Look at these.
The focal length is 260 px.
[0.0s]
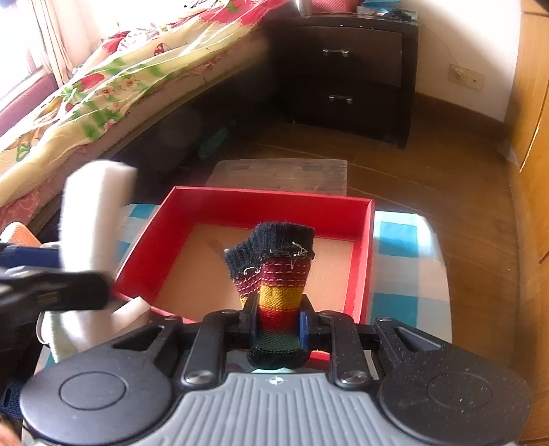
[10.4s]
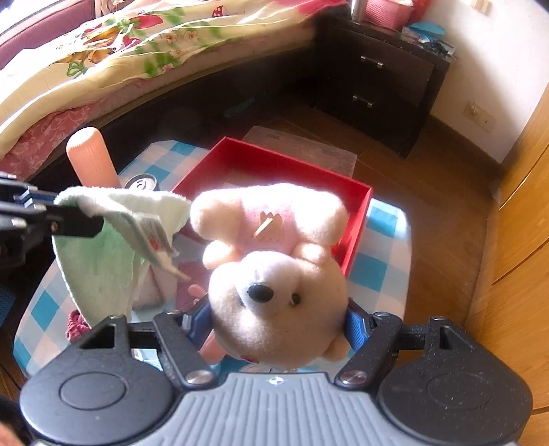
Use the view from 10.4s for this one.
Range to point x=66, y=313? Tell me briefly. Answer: Roughly 30.7 centimetres.
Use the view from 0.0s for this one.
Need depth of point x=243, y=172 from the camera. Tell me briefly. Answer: Roughly 50.4 centimetres from the viewpoint.
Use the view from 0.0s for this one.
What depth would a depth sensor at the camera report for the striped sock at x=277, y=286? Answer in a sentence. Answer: It's about 11.1 centimetres away.
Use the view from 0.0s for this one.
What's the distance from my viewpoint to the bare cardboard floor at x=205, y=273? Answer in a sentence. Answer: The bare cardboard floor at x=205, y=273 sits about 34.4 centimetres away.
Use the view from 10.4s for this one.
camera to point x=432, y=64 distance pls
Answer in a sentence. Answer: I'd estimate 66.3 centimetres.
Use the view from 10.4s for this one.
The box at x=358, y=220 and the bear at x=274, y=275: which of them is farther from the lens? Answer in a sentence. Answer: The box sits farther back.
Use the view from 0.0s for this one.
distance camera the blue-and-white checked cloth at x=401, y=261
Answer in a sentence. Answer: Its depth is about 30.3 centimetres.
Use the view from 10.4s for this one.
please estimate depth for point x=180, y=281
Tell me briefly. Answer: Close to 35.7 centimetres.
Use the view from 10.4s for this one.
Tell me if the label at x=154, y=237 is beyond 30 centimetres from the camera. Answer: Nope.
